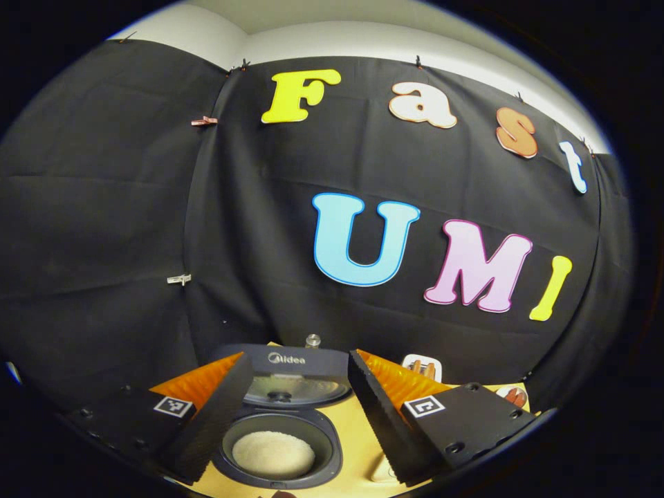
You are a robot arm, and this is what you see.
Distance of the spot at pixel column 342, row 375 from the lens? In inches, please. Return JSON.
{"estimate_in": 8.0}
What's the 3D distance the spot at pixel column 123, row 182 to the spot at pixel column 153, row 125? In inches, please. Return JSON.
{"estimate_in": 10.4}
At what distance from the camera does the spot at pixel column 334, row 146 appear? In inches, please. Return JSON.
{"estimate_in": 26.5}
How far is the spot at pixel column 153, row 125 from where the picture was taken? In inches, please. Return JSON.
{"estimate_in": 18.3}
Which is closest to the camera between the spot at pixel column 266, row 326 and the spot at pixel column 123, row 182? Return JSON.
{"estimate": "spot at pixel column 123, row 182"}
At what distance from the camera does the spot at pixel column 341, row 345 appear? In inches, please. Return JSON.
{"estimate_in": 28.7}
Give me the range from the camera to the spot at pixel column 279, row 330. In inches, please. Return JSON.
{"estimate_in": 30.4}
